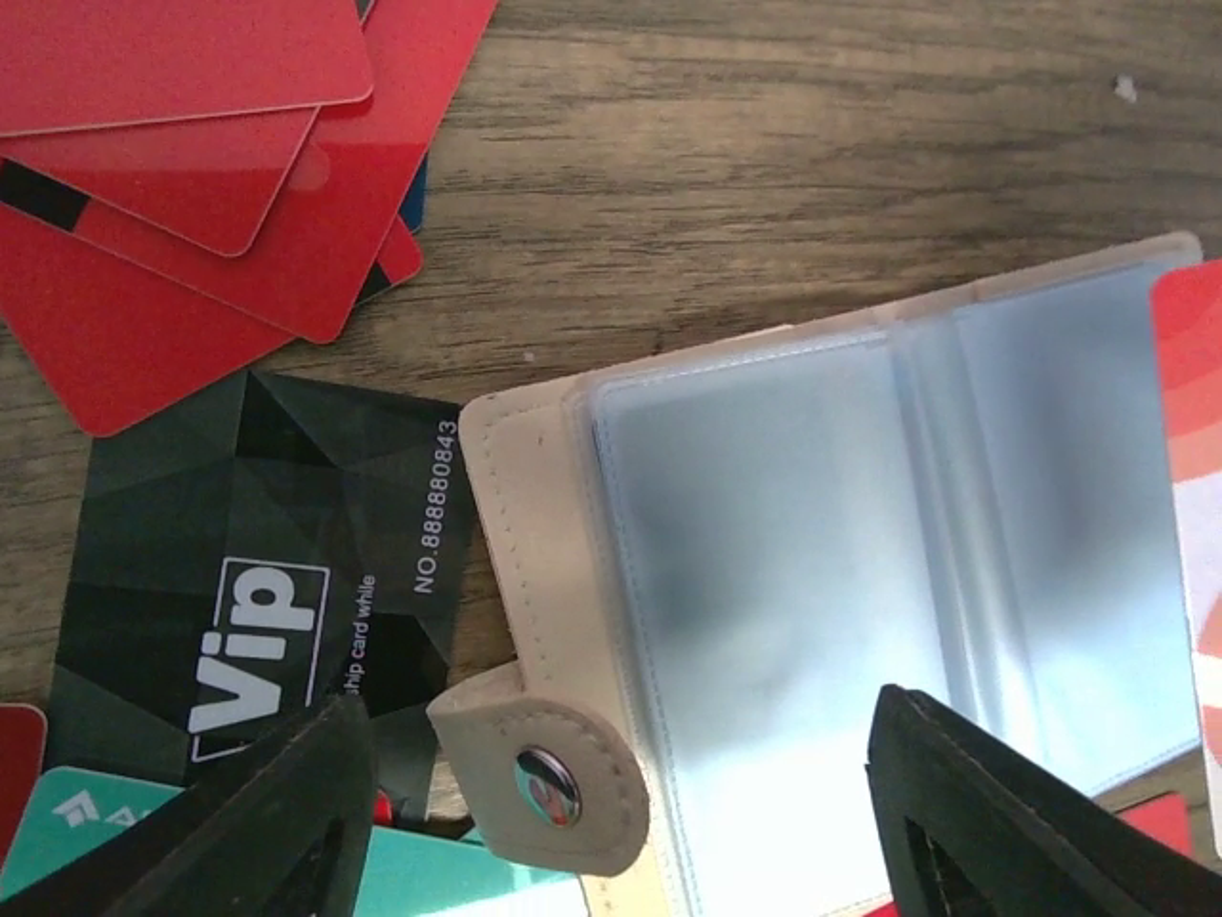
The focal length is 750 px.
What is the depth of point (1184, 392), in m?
0.097
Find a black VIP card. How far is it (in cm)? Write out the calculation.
Location: (273, 535)
Endpoints: (75, 555), (452, 618)
Size in pixels = √((452 − 75)² + (618 − 555)²) = 382 px
Actual size ≈ 5.3 cm
Distance from the camera = focal length × actual size ÷ size in pixels = 750 × 5.3 ÷ 382 = 10.4 cm
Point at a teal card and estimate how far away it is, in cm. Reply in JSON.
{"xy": [417, 877], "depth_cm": 11.4}
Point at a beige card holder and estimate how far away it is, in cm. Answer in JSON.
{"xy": [569, 772], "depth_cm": 8.3}
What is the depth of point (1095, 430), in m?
0.142
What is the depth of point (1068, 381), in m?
0.141
